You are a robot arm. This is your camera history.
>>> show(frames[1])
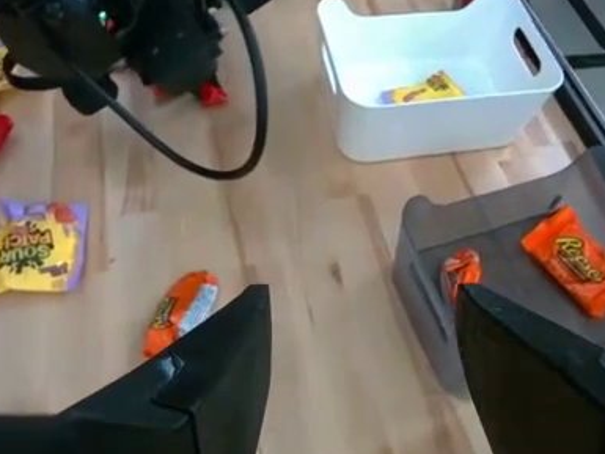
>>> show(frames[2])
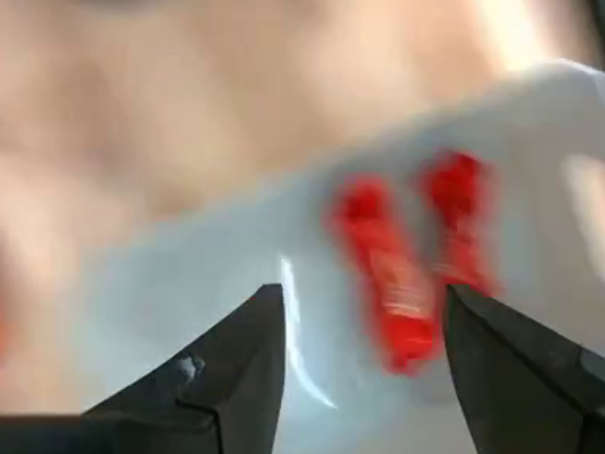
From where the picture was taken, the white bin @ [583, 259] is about 21.5 centimeters away.
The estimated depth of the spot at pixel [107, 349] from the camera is 22.9 centimeters.
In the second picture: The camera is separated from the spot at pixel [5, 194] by 21.8 centimeters.
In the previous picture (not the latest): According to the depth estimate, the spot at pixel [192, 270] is 40.3 centimeters from the camera.
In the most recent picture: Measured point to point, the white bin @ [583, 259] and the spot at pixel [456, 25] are 12.3 centimeters apart.
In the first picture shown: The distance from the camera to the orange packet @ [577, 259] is 39.5 centimeters.
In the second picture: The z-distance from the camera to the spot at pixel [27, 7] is 21.4 centimeters.
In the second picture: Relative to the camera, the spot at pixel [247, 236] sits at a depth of 23.1 centimeters.
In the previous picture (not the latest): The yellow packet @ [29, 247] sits 39.0 centimeters from the camera.
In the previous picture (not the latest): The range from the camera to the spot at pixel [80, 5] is 28.1 centimeters.
